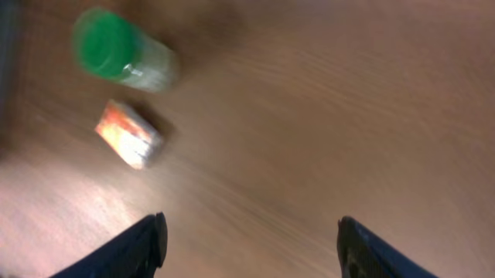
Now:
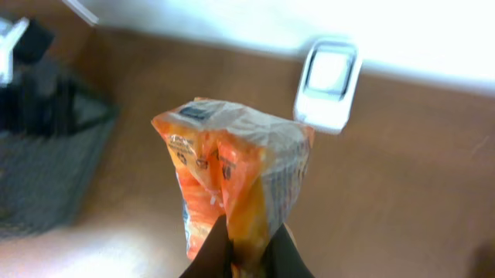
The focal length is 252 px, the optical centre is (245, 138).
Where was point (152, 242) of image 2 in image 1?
[83, 183]
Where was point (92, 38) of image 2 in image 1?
out of view
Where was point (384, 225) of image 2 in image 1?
[405, 162]
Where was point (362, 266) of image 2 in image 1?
[362, 222]
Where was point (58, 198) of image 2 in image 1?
out of view
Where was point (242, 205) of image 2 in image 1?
moved
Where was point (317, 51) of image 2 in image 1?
out of view
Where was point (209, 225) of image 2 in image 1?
moved
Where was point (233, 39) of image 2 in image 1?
out of view
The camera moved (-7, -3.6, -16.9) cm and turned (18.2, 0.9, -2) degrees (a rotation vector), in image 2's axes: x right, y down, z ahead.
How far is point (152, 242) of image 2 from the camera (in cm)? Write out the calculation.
Same point in image 1: (83, 183)
Lens distortion: small
Corrected for the turn = (83, 183) rotated by (-18.2, -0.9, 2) degrees = (55, 268)
Parallax in x = 55 - 152 = -97 px
Pixels from centre = 55 - 245 = -190 px
Depth = (focal length * move right - pixels from centre * move ahead) / parallax = (252 * (-7) - (-190) * (-16.9)) / (-97) = (-1764 - 3211) / (-97) = -4975 / (-97) = 51.3 cm
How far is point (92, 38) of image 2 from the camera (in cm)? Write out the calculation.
Same point in image 1: out of view, so can't triangulate
Estimated depth ≈ 81.0 cm
